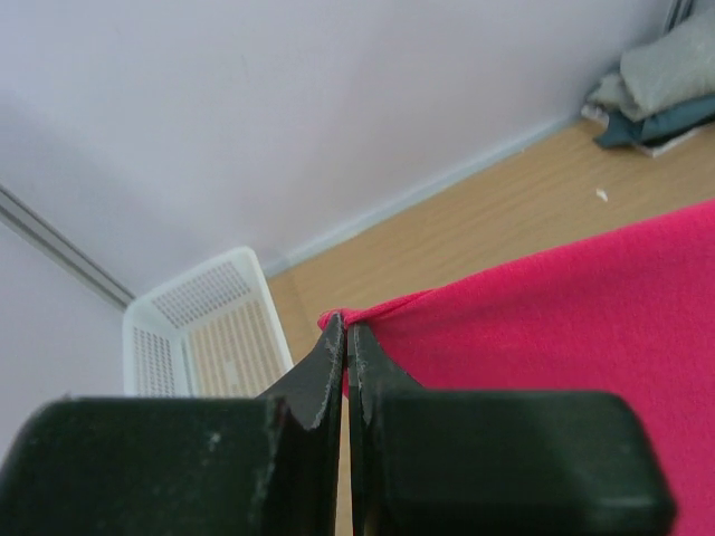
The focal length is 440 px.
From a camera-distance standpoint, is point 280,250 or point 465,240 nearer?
point 465,240

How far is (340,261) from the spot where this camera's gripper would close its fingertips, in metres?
0.704

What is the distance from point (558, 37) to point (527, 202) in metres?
0.301

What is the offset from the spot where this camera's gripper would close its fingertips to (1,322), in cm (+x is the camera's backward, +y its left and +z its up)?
(-37.2, 42.6, -4.4)

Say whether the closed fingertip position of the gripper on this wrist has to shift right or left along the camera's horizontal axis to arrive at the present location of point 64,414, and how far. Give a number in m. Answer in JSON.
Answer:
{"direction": "left", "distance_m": 0.019}

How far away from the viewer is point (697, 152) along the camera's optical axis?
2.590 ft

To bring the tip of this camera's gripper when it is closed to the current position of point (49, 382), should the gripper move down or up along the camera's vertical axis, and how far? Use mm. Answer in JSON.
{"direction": "down", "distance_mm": 124}

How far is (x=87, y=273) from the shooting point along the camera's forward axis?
71.7 centimetres

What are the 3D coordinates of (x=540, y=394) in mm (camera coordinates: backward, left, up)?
(-35, -15, -10)

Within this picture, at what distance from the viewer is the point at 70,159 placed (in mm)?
603

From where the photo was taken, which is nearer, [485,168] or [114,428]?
[114,428]

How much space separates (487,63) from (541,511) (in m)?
0.857

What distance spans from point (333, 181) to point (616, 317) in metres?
0.711

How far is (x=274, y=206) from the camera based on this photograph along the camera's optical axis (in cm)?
79.6

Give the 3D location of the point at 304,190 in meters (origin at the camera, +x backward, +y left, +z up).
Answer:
(-0.799, 0.099, 0.146)

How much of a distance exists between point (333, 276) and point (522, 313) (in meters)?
0.705

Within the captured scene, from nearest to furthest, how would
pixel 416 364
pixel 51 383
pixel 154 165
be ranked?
pixel 416 364 < pixel 51 383 < pixel 154 165

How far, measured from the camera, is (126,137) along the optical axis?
0.613 meters

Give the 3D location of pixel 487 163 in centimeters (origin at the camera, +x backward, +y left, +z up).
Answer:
(-90.6, -26.7, 22.1)

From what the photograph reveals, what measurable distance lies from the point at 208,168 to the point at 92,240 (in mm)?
222

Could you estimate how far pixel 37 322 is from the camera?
577mm

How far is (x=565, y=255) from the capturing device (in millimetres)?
128

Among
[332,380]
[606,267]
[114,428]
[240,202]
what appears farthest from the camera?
[240,202]

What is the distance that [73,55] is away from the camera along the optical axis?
1.716 ft

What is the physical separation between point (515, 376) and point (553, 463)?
12.0 centimetres

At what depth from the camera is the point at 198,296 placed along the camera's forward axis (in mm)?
818
